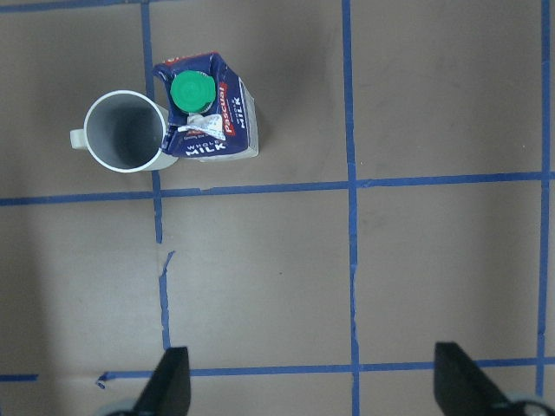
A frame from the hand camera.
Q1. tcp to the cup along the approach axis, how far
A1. Still 0.333 m.

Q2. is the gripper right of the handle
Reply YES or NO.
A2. YES.

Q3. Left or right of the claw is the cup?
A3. left

